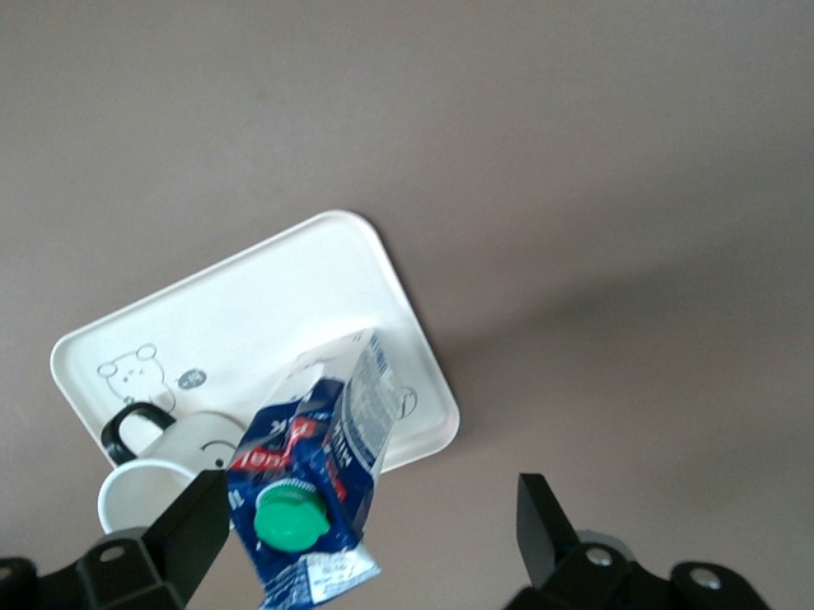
A bar sliding in from the right side of the image would reach which one last, the cup at <148, 489> or the milk at <313, 489>?
A) the milk B) the cup
=> B)
A robot ignoring depth compares the image sizes of the cup at <148, 489> and the milk at <313, 489>. Would it underestimate or overestimate the true size of the milk at <313, 489> relative to the cup at <148, 489>?
A) underestimate B) overestimate
=> B)
To spot the cup at <148, 489> near the end of an edge-to-edge sweep of the photo, should the sweep begin at the right or left edge?
A) right B) left
=> A)
Pulled directly away from the camera, would the cup at <148, 489> lead the way ahead of the milk at <313, 489>?
A) yes B) no
=> A)
